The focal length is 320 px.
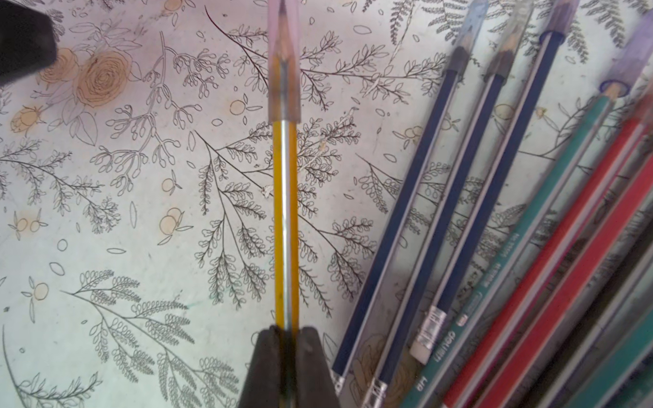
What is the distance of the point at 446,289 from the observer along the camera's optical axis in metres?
0.142

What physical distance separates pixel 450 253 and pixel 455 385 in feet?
0.152

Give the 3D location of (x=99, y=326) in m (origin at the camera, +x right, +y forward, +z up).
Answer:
(-0.110, 0.151, -0.055)

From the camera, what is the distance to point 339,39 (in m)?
0.181

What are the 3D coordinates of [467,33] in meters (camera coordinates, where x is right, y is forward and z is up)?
(0.071, 0.168, 0.081)

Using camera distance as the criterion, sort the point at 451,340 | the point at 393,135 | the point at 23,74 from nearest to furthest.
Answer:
the point at 23,74 < the point at 451,340 < the point at 393,135

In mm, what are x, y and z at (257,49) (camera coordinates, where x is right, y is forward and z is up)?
(-42, 183, 87)

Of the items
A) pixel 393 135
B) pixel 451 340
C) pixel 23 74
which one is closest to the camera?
pixel 23 74

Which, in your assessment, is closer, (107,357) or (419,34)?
(107,357)

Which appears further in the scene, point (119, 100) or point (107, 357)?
point (119, 100)

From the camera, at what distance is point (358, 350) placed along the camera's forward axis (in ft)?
0.470

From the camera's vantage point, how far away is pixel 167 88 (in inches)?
7.12

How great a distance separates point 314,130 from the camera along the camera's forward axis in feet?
0.552

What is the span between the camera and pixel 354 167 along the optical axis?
0.162m

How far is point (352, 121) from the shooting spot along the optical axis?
169mm

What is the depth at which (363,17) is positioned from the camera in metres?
0.184

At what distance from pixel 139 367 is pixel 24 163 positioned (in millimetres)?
137

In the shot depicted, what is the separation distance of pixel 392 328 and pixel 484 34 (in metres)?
0.147

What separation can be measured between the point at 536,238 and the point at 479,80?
75 millimetres

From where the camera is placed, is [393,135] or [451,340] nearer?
[451,340]

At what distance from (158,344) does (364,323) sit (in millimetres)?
94

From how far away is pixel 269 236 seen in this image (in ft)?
0.514

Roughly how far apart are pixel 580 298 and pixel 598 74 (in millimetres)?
100
